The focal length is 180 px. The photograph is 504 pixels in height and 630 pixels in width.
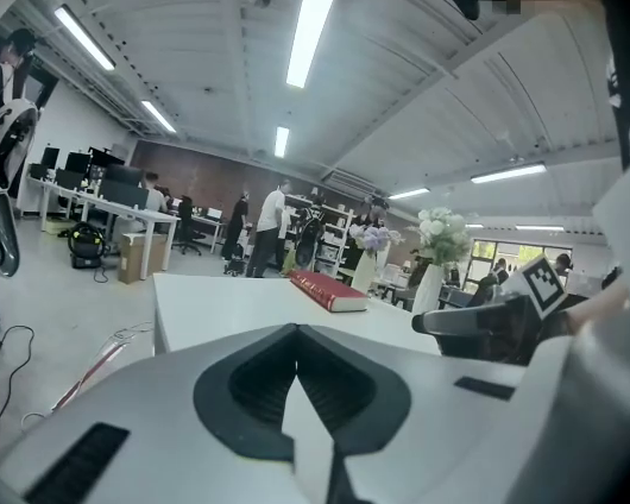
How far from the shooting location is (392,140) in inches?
102.76

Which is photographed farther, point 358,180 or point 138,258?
point 358,180

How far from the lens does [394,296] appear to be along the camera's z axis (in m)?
2.11

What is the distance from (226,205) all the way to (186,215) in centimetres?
120.8

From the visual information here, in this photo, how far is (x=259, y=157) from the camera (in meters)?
3.92

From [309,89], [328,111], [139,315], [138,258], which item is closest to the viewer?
[139,315]

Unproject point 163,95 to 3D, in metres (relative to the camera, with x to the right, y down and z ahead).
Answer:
(-2.732, -2.889, 1.910)

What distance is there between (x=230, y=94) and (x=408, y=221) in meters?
5.29

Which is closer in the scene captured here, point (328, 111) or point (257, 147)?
point (328, 111)

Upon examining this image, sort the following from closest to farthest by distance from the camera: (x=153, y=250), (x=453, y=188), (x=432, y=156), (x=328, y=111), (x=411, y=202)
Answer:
(x=153, y=250), (x=328, y=111), (x=432, y=156), (x=453, y=188), (x=411, y=202)

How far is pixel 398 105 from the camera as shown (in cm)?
173.7

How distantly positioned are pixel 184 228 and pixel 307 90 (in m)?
3.13

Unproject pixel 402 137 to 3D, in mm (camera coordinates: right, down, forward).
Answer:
(1442, -1799, 2445)

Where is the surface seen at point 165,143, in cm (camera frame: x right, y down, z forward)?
(-388.3, -285.8, 329.2)

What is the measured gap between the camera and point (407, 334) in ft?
1.55

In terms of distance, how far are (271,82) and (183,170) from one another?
3187 mm

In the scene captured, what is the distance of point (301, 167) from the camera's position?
4303mm

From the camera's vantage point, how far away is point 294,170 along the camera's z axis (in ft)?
14.09

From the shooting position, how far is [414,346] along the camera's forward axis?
40.8 centimetres

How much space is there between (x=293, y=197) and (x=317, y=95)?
251.6 cm

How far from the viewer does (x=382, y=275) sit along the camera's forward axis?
4.85 metres

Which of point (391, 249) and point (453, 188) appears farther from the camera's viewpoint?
point (391, 249)

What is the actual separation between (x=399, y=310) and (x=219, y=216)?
4378 millimetres
